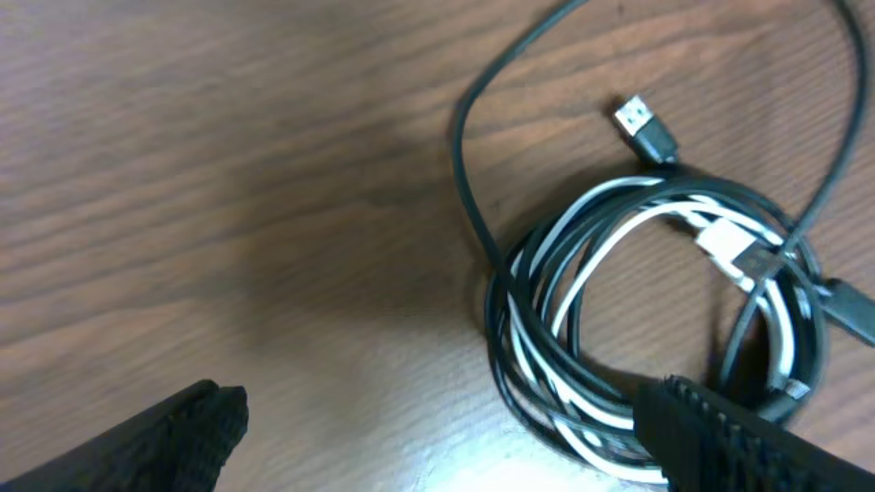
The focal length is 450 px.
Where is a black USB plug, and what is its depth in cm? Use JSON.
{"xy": [645, 131], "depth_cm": 18.6}
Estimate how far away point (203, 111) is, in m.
0.193
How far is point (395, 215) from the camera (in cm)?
18.9
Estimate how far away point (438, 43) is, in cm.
20.1
